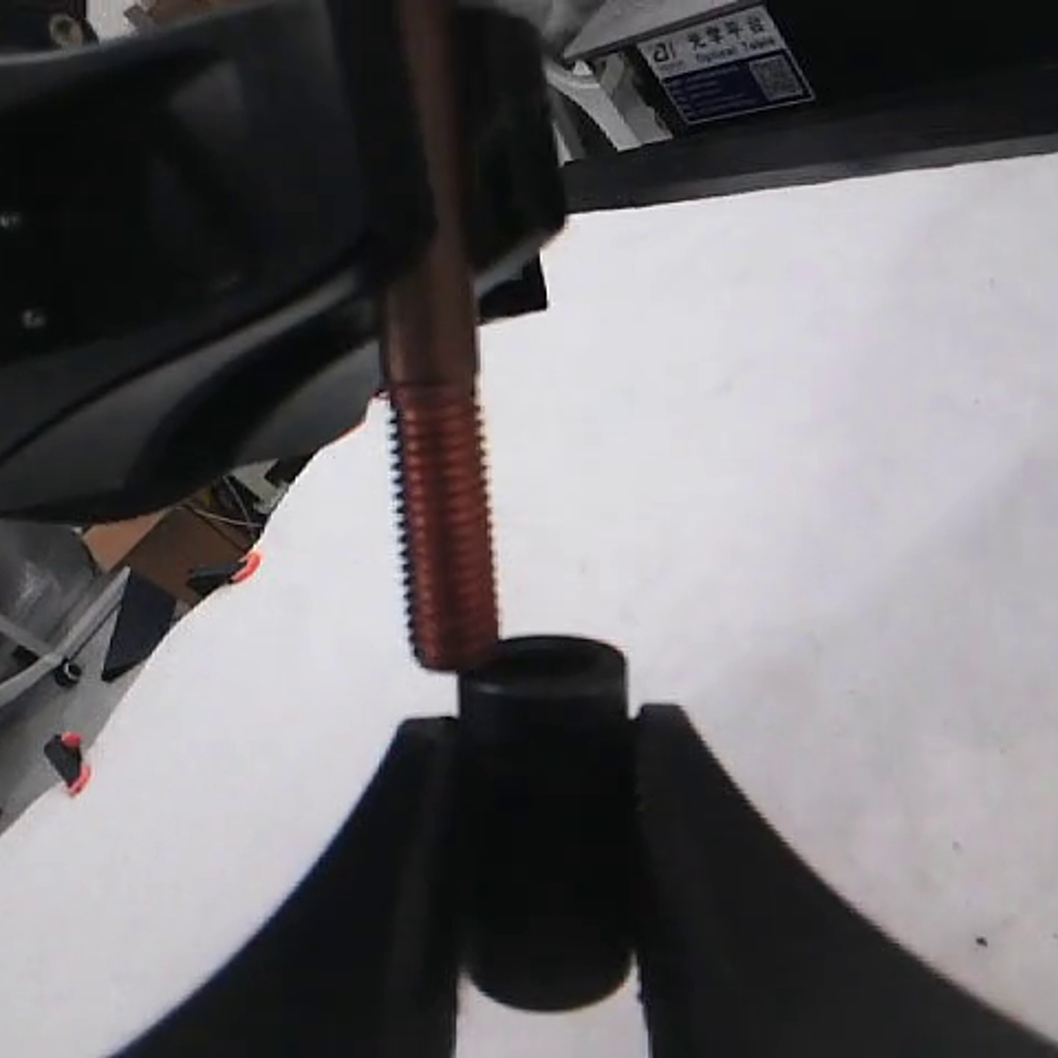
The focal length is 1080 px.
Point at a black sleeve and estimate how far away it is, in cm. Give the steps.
Pixel: (541, 847)
Edge pixels: (541, 635), (555, 1009)
Size in the image = sqrt((555 - 541)^2 + (1009 - 635)^2) = 374 px
Real size ≈ 3.6 cm
Depth = focal length * real size / size in the image = 1080 * 3.6 / 374 = 10.4 cm
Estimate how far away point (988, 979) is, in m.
0.27
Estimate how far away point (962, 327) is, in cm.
43.6
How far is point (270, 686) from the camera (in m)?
0.60
